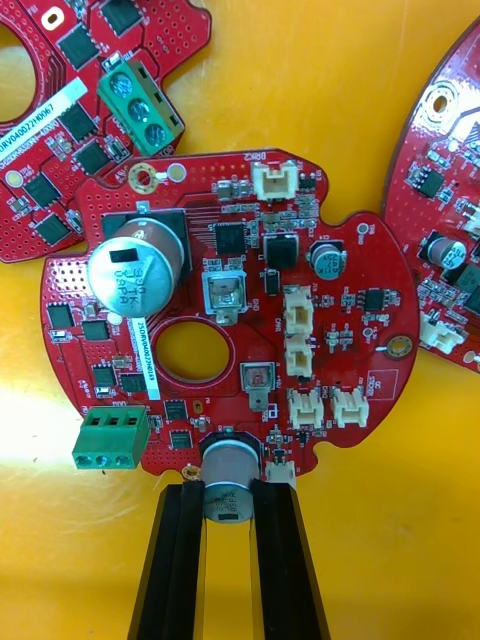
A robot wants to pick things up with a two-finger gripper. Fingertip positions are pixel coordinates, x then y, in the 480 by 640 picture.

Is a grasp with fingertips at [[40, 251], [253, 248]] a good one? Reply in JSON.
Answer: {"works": true}

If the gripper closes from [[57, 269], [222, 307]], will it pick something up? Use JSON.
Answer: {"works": true}

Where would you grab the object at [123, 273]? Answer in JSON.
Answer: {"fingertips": [[70, 203], [212, 311]]}

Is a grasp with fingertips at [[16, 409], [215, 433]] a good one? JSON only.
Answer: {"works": true}

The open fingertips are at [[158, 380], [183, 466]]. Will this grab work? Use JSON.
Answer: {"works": false, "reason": "slips"}

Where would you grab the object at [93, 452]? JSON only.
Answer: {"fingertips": [[109, 379], [121, 470]]}

